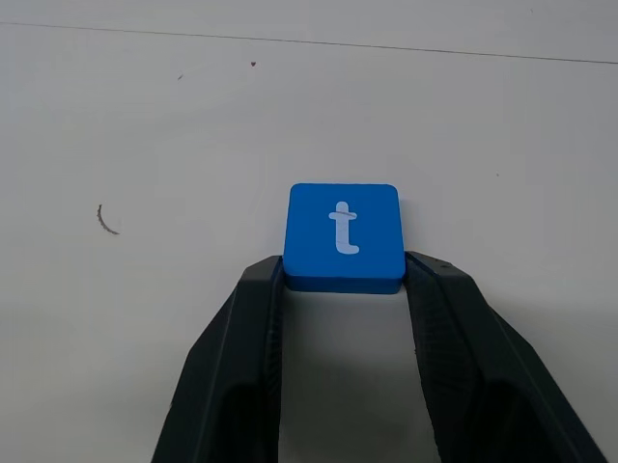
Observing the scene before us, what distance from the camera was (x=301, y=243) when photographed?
9.7 cm

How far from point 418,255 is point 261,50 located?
13.5cm

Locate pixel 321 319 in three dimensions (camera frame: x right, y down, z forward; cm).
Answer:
(0.5, 2.4, 10.5)

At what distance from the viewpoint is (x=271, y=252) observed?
0.115 m

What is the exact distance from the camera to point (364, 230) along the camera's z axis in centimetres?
9.9

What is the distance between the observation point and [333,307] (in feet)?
0.352

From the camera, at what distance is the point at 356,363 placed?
9.8 centimetres

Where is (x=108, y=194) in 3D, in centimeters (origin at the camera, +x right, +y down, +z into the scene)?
(-6.8, -1.3, 13.1)

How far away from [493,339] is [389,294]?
0.046 meters

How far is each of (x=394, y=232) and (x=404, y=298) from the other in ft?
0.071

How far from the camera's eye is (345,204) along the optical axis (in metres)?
0.103

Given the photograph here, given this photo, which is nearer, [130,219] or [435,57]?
[130,219]

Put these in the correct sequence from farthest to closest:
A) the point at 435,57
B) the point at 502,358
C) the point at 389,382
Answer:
the point at 435,57
the point at 389,382
the point at 502,358

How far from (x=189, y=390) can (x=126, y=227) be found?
0.081m

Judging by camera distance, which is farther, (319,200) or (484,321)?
(319,200)

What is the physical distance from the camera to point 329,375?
0.096 meters

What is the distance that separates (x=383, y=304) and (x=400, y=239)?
2.1cm

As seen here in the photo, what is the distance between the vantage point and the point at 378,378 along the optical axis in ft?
0.313

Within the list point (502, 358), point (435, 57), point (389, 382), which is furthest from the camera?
point (435, 57)

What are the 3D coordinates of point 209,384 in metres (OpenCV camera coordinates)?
(-0.015, 0.024, 0.060)

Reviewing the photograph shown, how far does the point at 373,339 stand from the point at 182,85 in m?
0.136

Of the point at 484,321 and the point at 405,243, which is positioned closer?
the point at 484,321

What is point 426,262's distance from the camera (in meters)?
0.089
